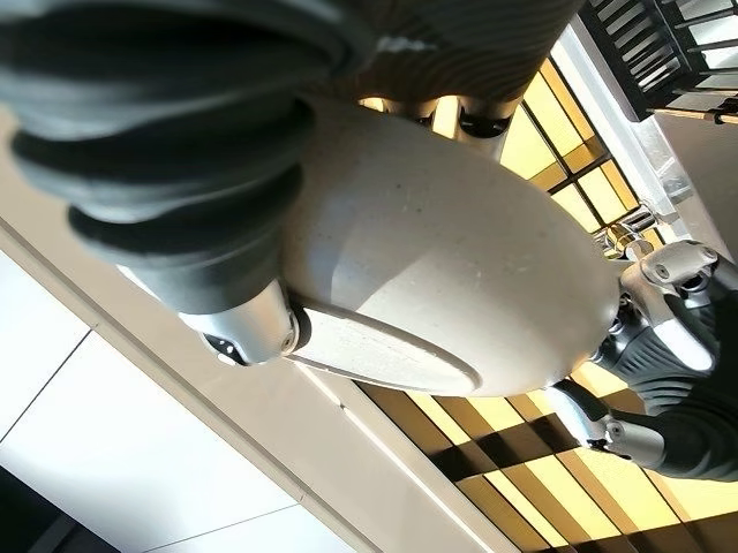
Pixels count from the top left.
Operator: What distance separates the spot at column 426, row 318 from the camera in centimetres? Round it. Answer in JSON.
Robot: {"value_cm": 10}
Operator: does the spot at column 652, row 358 exceed 40 cm in distance from the camera
Answer in JSON.
Robot: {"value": false}
Operator: How far back from the lens is the spot at column 76, row 441 in centimetres? Round it. Answer in JSON.
Robot: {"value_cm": 77}
Operator: What's the as-the-crow-flies distance from the spot at column 76, row 441 to the spot at column 398, row 225 in centimetres? Round it. Answer in JSON.
Robot: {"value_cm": 96}
Operator: Which of the spot at column 419, row 343 and the spot at column 112, row 206 is the camera farther from? Answer in JSON.
Robot: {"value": "spot at column 419, row 343"}
Operator: Compute the norm of the vector from the spot at column 112, row 206 to the spot at column 652, row 358. [centimetres] Round it. Answer in JSON.
Robot: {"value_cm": 24}
Operator: depth from camera for the spot at column 460, row 375
[centimetres] Round it. Answer in JSON.
Robot: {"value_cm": 12}
Operator: What's the depth to the spot at column 398, row 225 in centimetres? Round it. Answer in JSON.
Robot: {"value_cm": 9}
